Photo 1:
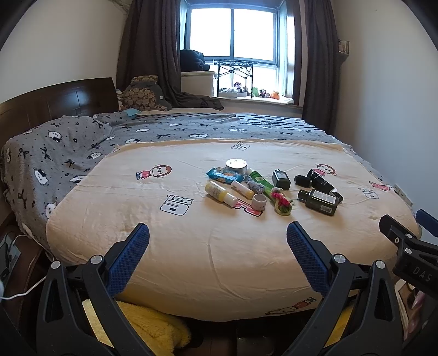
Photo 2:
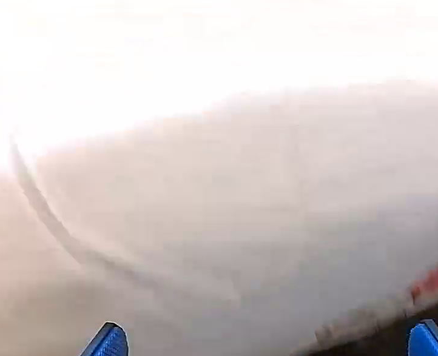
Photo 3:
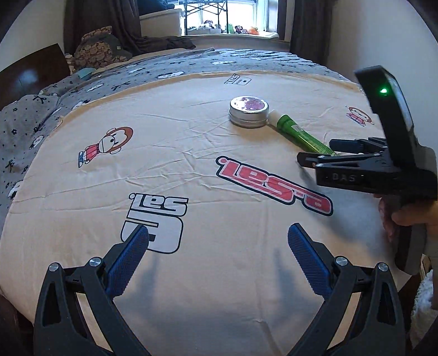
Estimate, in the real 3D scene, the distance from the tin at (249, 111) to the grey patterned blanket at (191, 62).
~546 millimetres.

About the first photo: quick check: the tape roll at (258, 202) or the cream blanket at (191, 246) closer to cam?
The cream blanket.

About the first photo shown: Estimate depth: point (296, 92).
~1644 millimetres.

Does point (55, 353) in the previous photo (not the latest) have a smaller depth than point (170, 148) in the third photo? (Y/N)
Y.

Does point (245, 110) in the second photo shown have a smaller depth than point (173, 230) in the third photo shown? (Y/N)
Y.

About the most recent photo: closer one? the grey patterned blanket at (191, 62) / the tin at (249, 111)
The tin.

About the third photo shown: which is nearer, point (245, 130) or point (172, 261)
Point (172, 261).

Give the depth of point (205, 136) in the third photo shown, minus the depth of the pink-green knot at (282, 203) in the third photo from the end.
-107 millimetres.

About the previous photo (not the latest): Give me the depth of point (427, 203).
~143 millimetres.

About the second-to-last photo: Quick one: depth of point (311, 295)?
~157 millimetres.

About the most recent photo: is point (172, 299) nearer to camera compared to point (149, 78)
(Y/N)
Y.

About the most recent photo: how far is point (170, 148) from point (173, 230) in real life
~123 millimetres.

